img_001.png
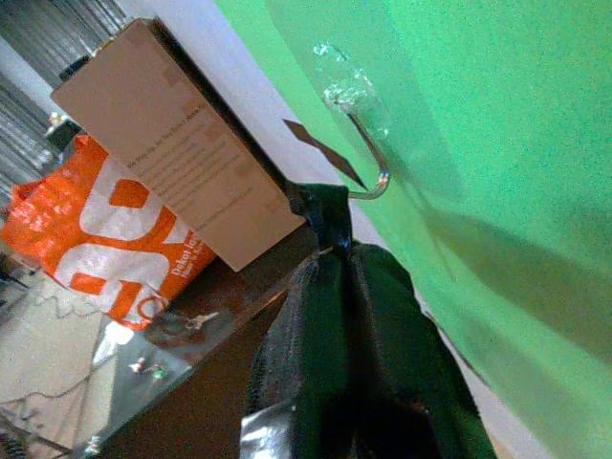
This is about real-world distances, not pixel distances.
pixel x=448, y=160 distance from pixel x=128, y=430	69.0 cm
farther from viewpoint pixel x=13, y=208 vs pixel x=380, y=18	pixel x=13, y=208
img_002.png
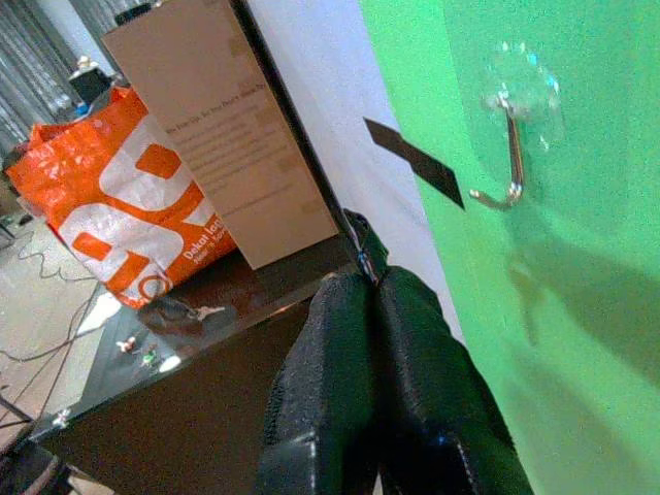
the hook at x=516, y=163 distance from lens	10.5 cm
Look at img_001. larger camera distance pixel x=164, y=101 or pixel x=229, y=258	pixel x=229, y=258
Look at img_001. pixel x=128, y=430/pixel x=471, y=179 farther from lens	pixel x=128, y=430
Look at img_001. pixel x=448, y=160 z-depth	8.2 cm
